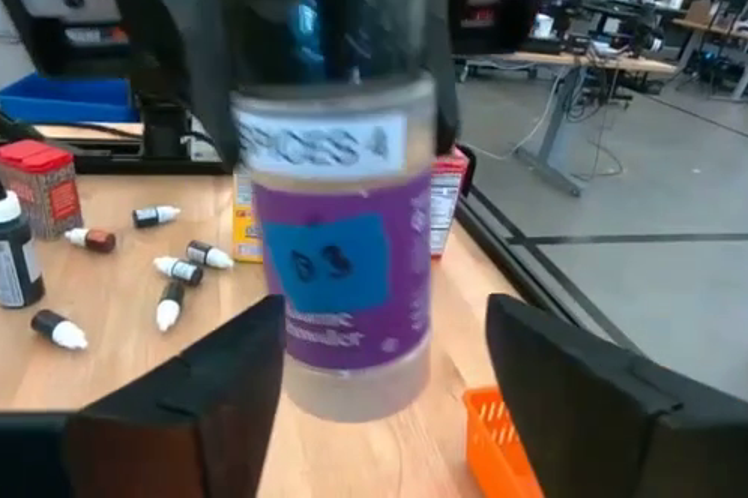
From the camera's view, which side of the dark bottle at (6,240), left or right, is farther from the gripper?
left
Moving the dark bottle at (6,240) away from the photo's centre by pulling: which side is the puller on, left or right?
left
